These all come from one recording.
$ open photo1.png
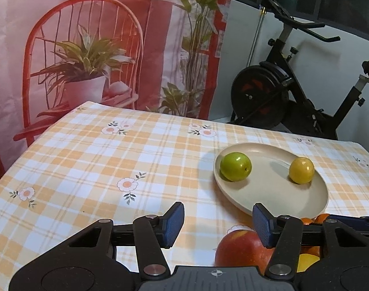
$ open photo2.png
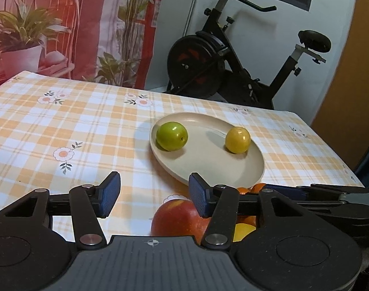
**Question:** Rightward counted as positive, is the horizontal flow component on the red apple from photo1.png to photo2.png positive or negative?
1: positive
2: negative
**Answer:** 2

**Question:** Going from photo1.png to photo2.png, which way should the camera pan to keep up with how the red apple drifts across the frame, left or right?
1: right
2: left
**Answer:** 2

